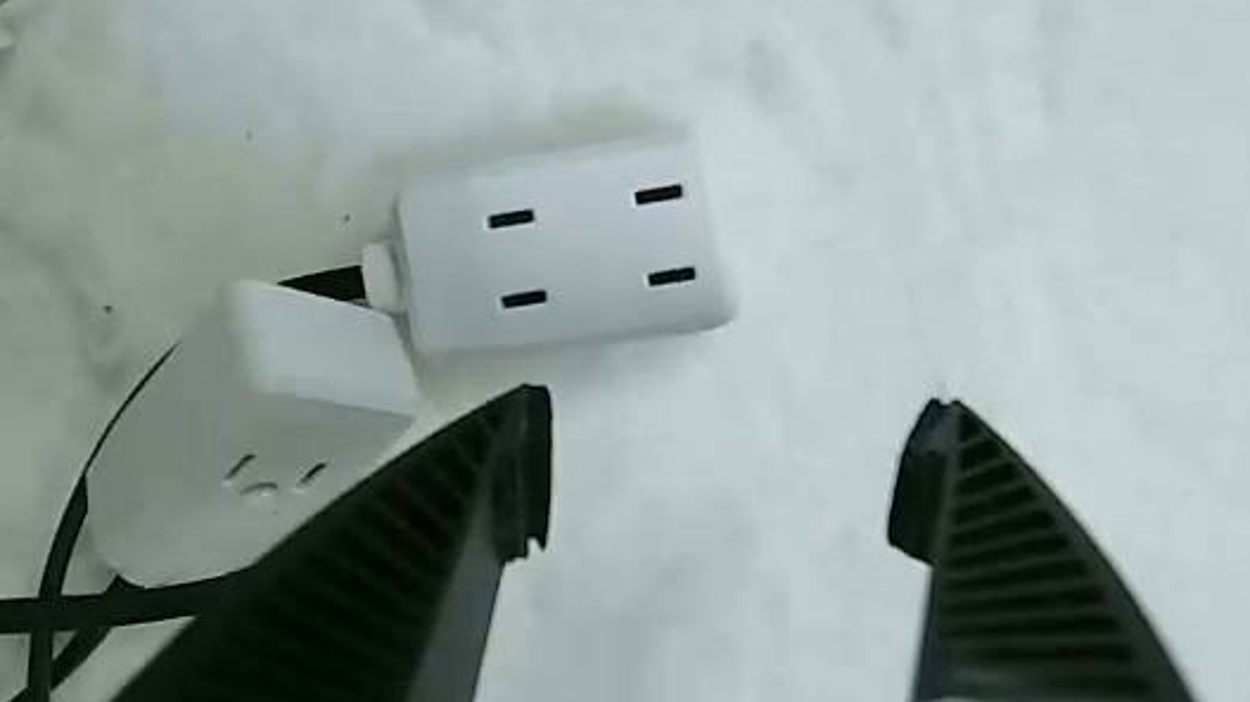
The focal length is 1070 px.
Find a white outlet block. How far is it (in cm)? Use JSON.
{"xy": [271, 411], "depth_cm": 14.2}
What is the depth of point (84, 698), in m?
0.187
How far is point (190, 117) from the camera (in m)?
0.174
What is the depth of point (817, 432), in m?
0.178
